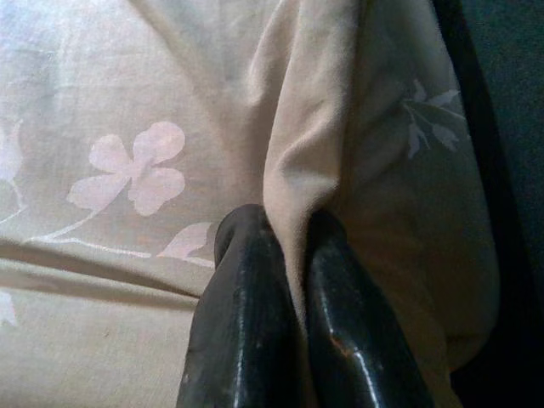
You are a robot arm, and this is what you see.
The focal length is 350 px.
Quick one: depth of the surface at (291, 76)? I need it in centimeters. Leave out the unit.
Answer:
10.0
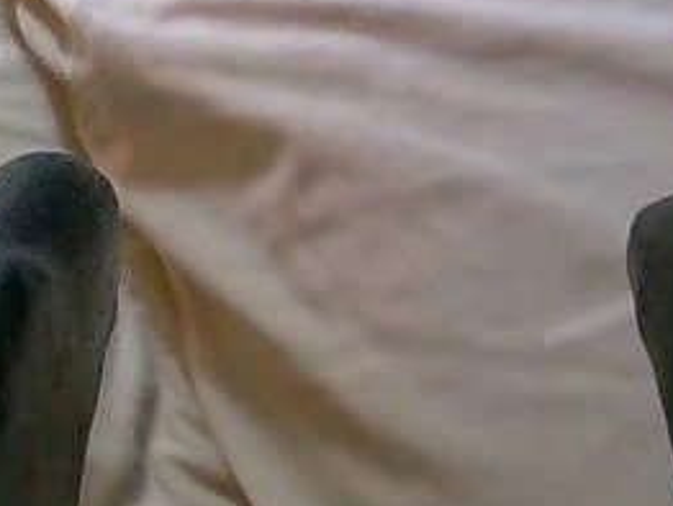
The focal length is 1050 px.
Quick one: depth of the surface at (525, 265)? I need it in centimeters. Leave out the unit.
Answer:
27.2
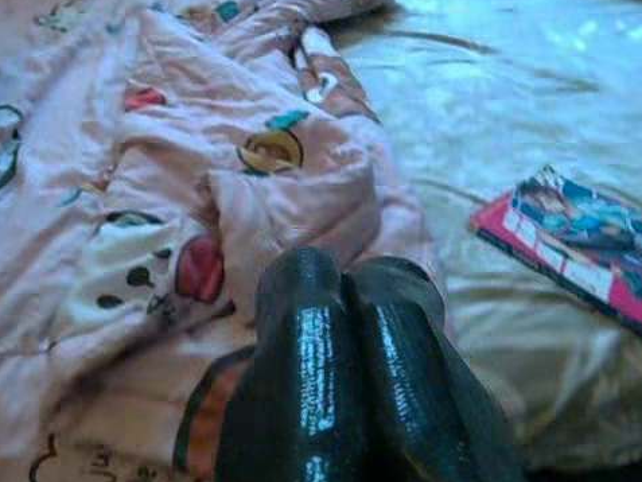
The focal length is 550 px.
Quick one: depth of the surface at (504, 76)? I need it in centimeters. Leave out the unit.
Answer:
85.8
